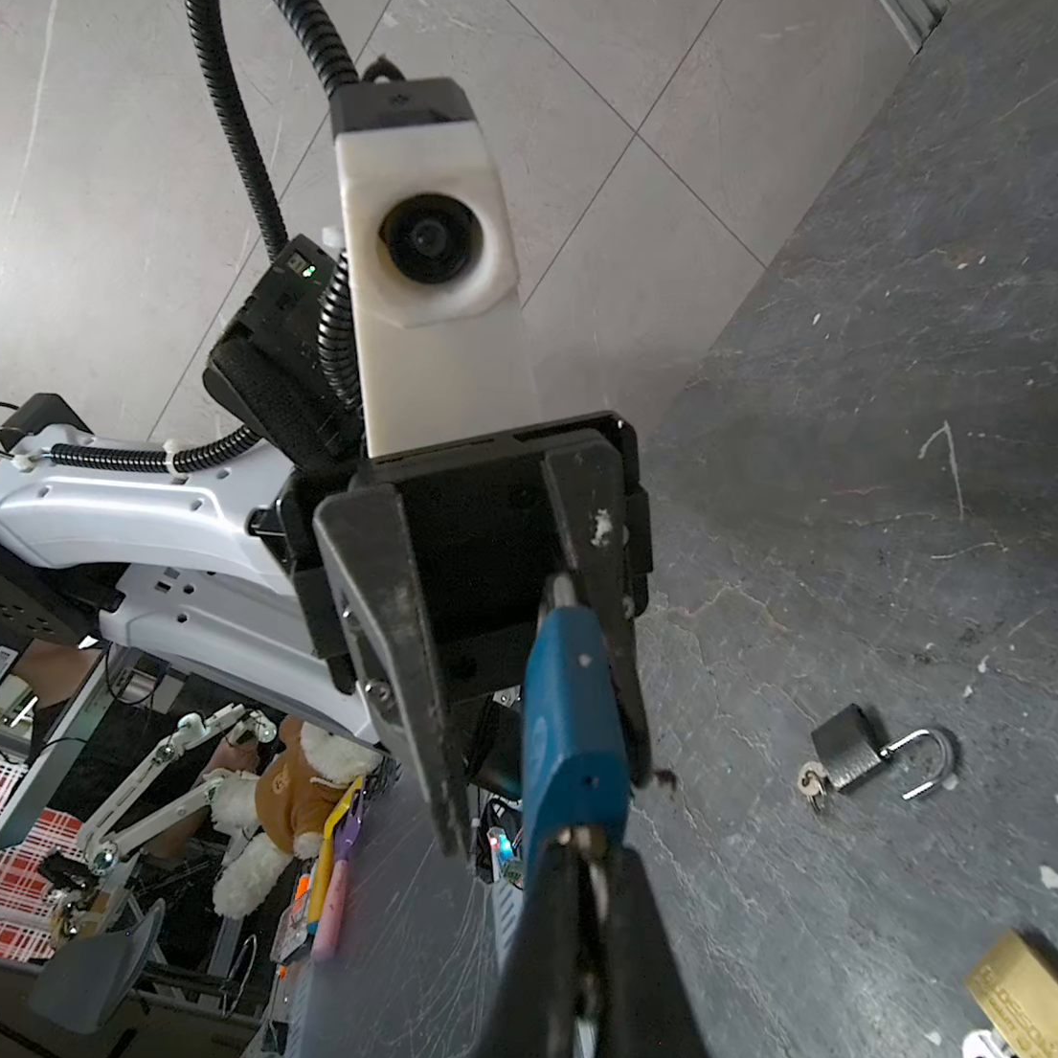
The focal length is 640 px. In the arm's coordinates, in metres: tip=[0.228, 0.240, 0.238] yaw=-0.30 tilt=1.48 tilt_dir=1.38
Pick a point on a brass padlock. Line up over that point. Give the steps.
Brass padlock: pixel (1023, 992)
Going straight down, the gripper lands: right of the image
Error right in the image ≈ -0.018 m
Error up in the image ≈ 0.042 m
Image right, in the arm's axes = (cos(yaw), sin(yaw)) = (cos(-0.30), sin(-0.30)) = (0.955, -0.296)
Image up, in the arm's axes = (-sin(yaw), cos(yaw)) = (0.296, 0.955)
Move = error right × image right + error up × image up = -0.018 × (0.955, -0.296) + 0.042 × (0.296, 0.955) = (-0.005, 0.045) m
Goal = tip + move = (0.228, 0.240) + (-0.005, 0.045) = (0.223, 0.285) m
Length of the move = √((-0.005)² + 0.045²) = 0.045 m
Lined up before the move (within 0.02 m)? 0.045 ≥ 0.02, so no
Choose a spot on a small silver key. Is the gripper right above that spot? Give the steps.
Small silver key: pixel (812, 780)
Going straight down, the gripper lands: right of the image
Error right in the image ≈ -0.072 m
Error up in the image ≈ 0.146 m
Image right, in the arm's axes = (cos(yaw), sin(yaw)) = (cos(-0.30), sin(-0.30)) = (0.955, -0.296)
Image up, in the arm's axes = (-sin(yaw), cos(yaw)) = (0.296, 0.955)
Move = error right × image right + error up × image up = -0.072 × (0.955, -0.296) + 0.146 × (0.296, 0.955) = (-0.026, 0.161) m
Goal = tip + move = (0.228, 0.240) + (-0.026, 0.161) = (0.202, 0.401) m
Length of the move = √((-0.026)² + 0.161²) = 0.163 m
Lined up (within 0.02 m)? 0.163 ≥ 0.02, so no
